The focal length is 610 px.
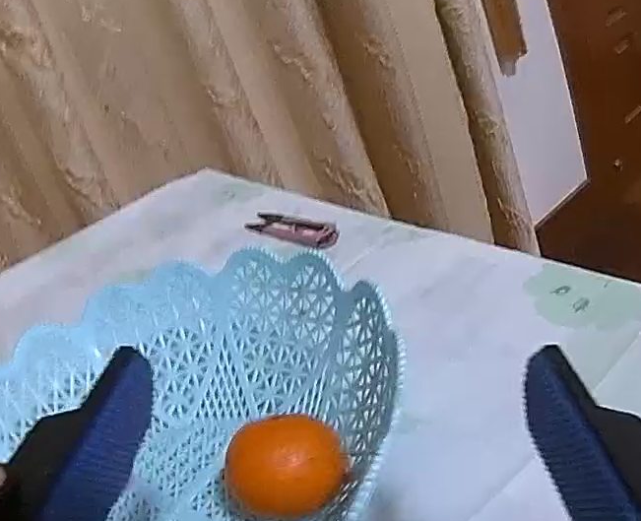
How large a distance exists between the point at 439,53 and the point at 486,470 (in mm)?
835

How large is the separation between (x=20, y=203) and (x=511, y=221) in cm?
82.6

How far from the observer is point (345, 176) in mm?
927

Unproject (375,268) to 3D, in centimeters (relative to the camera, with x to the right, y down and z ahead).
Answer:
(3.0, 0.4, 33.4)

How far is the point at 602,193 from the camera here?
156.3 cm

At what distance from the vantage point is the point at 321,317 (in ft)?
0.812

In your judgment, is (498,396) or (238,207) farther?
(238,207)

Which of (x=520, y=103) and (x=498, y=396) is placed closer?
(x=498, y=396)

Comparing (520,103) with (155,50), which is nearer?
(155,50)

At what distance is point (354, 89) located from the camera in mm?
924

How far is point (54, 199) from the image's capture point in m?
0.744

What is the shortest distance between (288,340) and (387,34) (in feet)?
2.355

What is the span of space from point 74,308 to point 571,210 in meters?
1.363

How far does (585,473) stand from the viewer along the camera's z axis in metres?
0.083

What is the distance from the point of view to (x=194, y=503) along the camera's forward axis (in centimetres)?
22.2

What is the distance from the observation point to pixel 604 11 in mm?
1420

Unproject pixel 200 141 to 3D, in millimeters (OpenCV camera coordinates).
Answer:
(-175, -171, 853)
